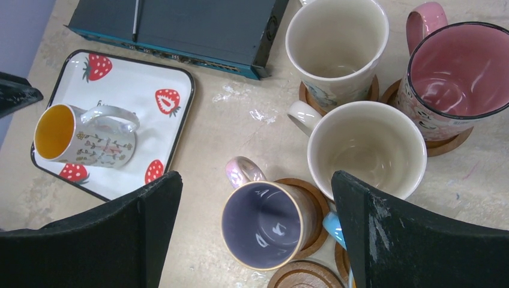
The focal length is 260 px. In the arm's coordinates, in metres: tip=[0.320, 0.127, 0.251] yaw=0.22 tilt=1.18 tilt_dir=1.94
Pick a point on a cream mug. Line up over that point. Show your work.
Cream mug: pixel (80, 137)
Going straight down, the gripper lands at: (314, 199)
Gap right in the image ≈ -0.317 m
Gap up in the image ≈ 0.087 m
Image right, in the arm's axes = (cos(yaw), sin(yaw)) = (cos(0.22), sin(0.22)) = (0.976, 0.218)
Image up, in the arm's axes = (-sin(yaw), cos(yaw)) = (-0.218, 0.976)
Move = gap right · image right + gap up · image up = -0.317 · (0.976, 0.218) + 0.087 · (-0.218, 0.976) = (-0.328, 0.016) m
Target = tip + move = (0.320, 0.127) + (-0.328, 0.016) = (-0.008, 0.143) m
Length of the move = √((-0.328)² + 0.016²) = 0.328 m
Lined up to begin with (within 0.02 m)? 0.328 ≥ 0.02, so no
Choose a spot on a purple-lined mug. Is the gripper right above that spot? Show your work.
Purple-lined mug: pixel (269, 224)
Going straight down, the gripper lands at: (314, 199)
Gap right in the image ≈ -0.063 m
Gap up in the image ≈ -0.034 m
Image right, in the arm's axes = (cos(yaw), sin(yaw)) = (cos(0.22), sin(0.22)) = (0.976, 0.218)
Image up, in the arm's axes = (-sin(yaw), cos(yaw)) = (-0.218, 0.976)
Move = gap right · image right + gap up · image up = -0.063 · (0.976, 0.218) + (-0.034) · (-0.218, 0.976) = (-0.054, -0.047) m
Target = tip + move = (0.320, 0.127) + (-0.054, -0.047) = (0.266, 0.080) m
Length of the move = √((-0.054)² + (-0.047)²) = 0.072 m
Lined up (within 0.02 m)? 0.072 ≥ 0.02, so no
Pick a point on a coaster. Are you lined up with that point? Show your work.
Coaster: pixel (437, 147)
Going straight down, the gripper lands at: (314, 199)
Gap right in the image ≈ 0.153 m
Gap up in the image ≈ 0.059 m
Image right, in the arm's axes = (cos(yaw), sin(yaw)) = (cos(0.22), sin(0.22)) = (0.976, 0.218)
Image up, in the arm's axes = (-sin(yaw), cos(yaw)) = (-0.218, 0.976)
Move = gap right · image right + gap up · image up = 0.153 · (0.976, 0.218) + 0.059 · (-0.218, 0.976) = (0.136, 0.091) m
Target = tip + move = (0.320, 0.127) + (0.136, 0.091) = (0.456, 0.218) m
Length of the move = √(0.136² + 0.091²) = 0.164 m
Lined up (within 0.02 m)? 0.164 ≥ 0.02, so no
